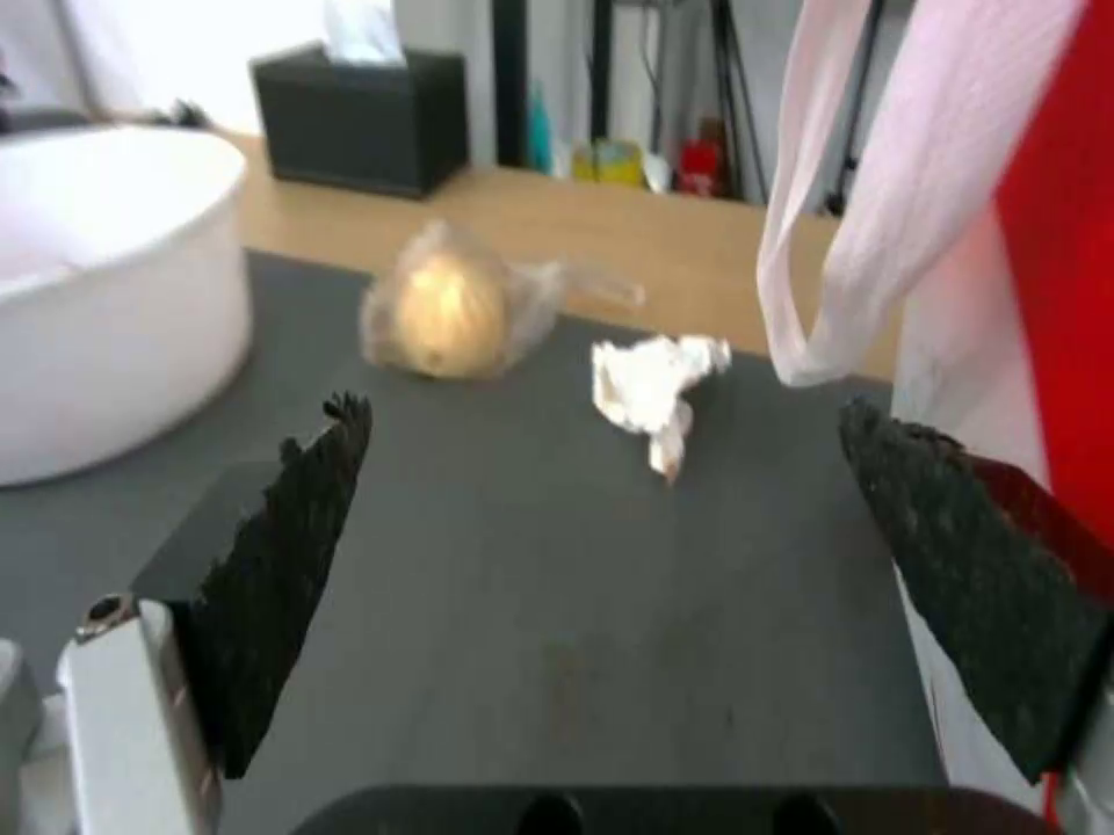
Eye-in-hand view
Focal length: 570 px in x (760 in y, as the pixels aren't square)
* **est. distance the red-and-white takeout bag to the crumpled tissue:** 216 mm
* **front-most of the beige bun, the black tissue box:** the beige bun
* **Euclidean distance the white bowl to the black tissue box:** 370 mm
